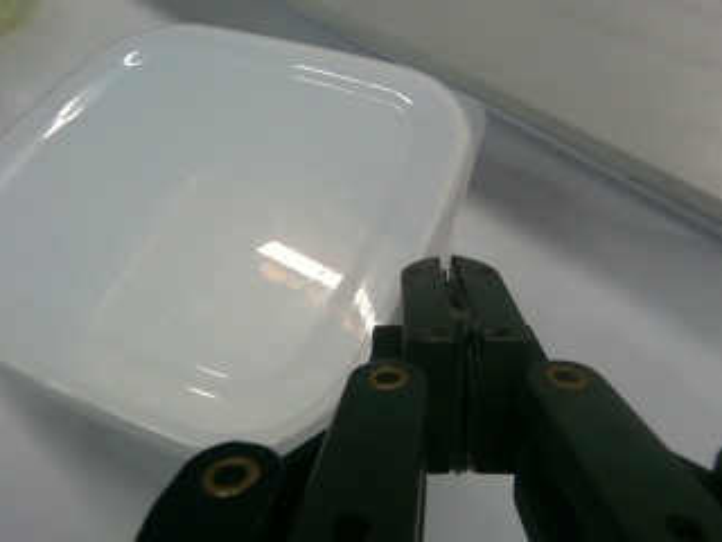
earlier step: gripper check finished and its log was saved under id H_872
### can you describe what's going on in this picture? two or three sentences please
a whitish, see-through plastic box with rounded corners sits on a pale surface, with light glinting off its top. a two-fingered gripper reaches in from the bottom right with its fingers together. there's a blurry yellow-green patch in the top left corner and a plain greyish panel along the top right.

### Is pixel (x=190, y=193) more in the foreground than pixel (x=380, y=342)?
No

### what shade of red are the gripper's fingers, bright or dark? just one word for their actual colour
black

### Would you say the container near (x=197, y=226) or pixel (x=395, y=37) is farther from the camera?
pixel (x=395, y=37)

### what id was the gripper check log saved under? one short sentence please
the gripper check log was saved under id H_872.

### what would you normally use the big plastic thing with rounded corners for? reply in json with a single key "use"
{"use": "storing things, such as food"}

